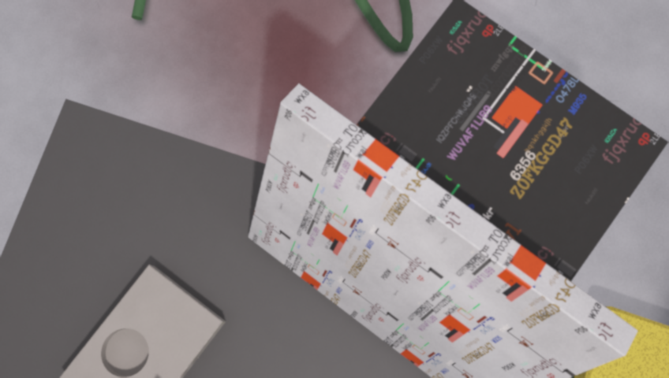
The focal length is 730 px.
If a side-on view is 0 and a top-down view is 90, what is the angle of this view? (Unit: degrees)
80
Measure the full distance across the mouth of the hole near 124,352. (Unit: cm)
2.5
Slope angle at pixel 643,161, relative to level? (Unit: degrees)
0
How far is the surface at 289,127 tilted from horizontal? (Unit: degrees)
71
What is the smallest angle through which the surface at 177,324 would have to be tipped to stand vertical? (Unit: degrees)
90
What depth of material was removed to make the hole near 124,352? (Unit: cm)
0.8
